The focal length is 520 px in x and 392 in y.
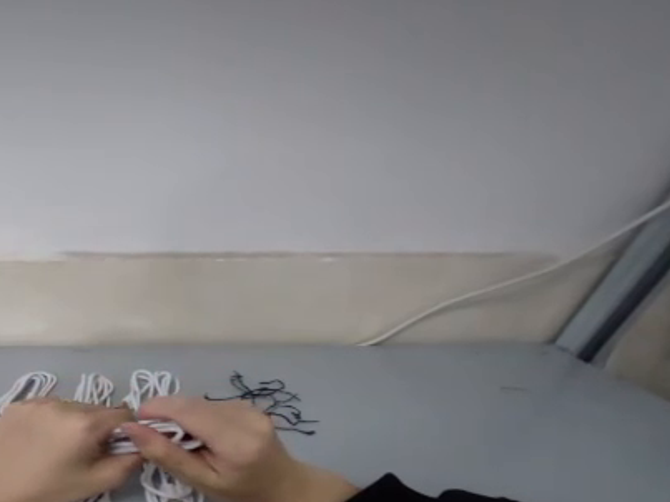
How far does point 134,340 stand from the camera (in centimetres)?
54.6

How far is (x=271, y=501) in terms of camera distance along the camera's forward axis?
0.846 ft

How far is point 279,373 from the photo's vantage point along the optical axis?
0.528 metres

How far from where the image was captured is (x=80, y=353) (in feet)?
1.650

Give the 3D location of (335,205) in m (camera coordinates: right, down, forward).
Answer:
(-0.002, -0.058, 0.611)

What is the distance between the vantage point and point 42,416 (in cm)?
22.7

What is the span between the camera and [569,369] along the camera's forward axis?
70.1cm

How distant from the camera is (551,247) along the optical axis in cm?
70.7

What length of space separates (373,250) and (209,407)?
419mm

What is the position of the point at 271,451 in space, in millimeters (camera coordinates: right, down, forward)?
(-20, 122, 246)

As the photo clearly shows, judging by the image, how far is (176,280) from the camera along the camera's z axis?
21.60 inches

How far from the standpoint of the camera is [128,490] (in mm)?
285

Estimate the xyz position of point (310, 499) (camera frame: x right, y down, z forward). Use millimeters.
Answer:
(-1, 169, 270)
